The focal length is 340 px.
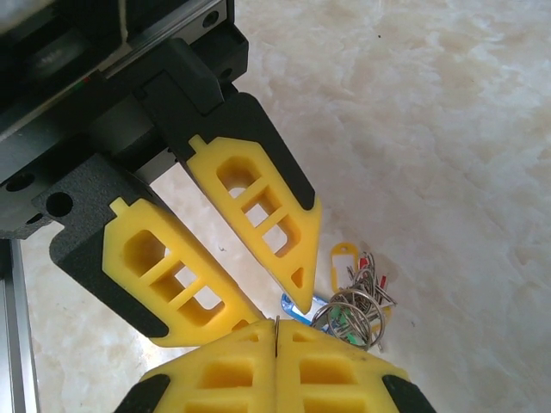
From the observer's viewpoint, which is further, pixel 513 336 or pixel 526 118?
pixel 526 118

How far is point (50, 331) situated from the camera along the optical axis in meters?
0.283

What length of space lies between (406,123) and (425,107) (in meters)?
0.028

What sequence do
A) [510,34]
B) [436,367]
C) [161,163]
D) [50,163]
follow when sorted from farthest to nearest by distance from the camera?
[510,34] > [436,367] > [161,163] > [50,163]

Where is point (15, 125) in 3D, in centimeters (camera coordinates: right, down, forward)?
(-6.1, -2.0, 7.9)

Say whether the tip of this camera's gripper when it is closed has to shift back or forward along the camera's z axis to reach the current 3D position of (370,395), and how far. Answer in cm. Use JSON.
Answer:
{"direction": "back", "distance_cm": 3.6}

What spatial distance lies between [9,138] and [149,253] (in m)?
0.046

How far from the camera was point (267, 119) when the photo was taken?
0.323ft

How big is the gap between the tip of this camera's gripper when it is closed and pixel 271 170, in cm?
4.8

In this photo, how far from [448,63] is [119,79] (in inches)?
14.69

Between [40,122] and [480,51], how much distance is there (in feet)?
1.372

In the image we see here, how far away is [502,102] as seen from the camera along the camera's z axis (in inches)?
12.70

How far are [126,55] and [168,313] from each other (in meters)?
0.071

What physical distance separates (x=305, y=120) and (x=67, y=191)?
0.948 feet

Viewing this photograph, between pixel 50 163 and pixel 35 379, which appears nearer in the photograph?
pixel 50 163

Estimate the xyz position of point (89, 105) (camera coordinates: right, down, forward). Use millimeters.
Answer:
(-46, -26, 84)

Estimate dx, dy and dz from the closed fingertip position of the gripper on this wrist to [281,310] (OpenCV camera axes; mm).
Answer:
(4, 42, 170)

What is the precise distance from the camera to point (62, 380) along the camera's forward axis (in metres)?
0.262

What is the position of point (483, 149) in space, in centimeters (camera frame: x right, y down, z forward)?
(18.7, -5.5, 30.2)

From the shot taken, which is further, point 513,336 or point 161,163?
point 513,336

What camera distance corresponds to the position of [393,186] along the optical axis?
299 millimetres

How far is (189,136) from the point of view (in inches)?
3.56

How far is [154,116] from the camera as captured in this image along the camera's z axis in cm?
8.7

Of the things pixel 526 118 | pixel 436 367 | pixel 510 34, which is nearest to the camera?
pixel 436 367

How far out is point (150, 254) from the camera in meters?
0.106

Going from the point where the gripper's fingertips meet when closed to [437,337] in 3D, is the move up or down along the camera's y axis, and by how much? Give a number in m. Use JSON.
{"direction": "down", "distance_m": 0.055}

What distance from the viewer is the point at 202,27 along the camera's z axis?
104 millimetres
